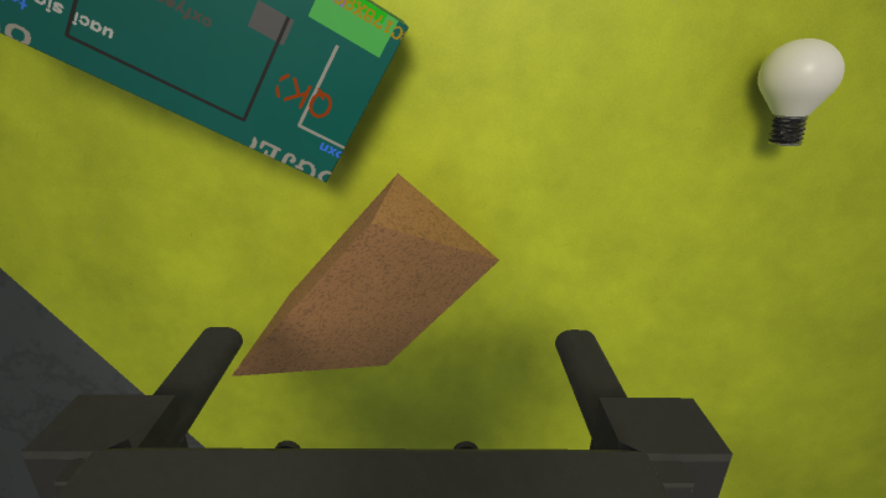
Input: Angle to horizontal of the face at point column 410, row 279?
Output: 44 degrees
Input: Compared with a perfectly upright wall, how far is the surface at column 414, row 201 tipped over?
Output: 0 degrees
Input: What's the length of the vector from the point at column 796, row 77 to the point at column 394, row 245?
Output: 0.19 metres
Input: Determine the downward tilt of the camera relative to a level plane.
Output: 65 degrees
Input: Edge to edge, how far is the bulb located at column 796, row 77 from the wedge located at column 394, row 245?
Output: 0.15 metres
